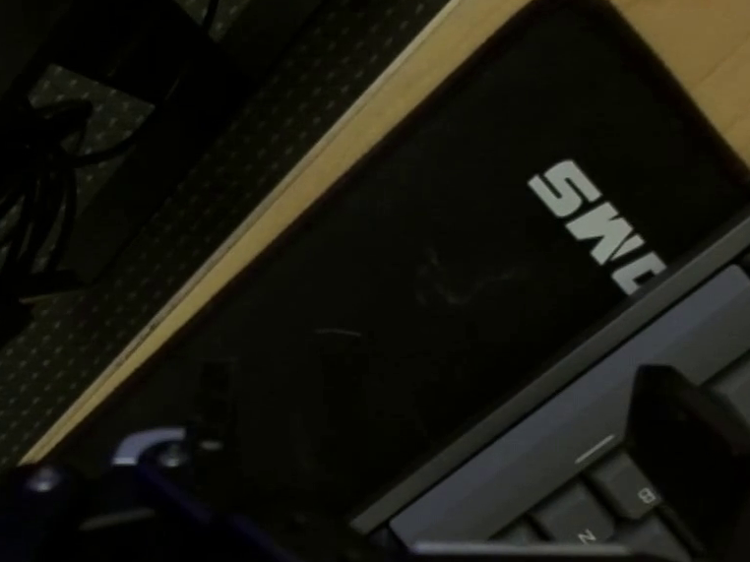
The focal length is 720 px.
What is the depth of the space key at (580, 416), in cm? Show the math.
Real size ≈ 2.0 cm
Opposite edges: (562, 392), (607, 451)
Size in pixels = √((607 − 562)² + (451 − 392)²) = 74 px
Distance from the camera = focal length × real size / size in pixels = 720 × 2.0 / 74 = 19.5 cm
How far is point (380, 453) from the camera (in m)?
0.23
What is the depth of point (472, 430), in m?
0.21
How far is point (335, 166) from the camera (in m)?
0.22
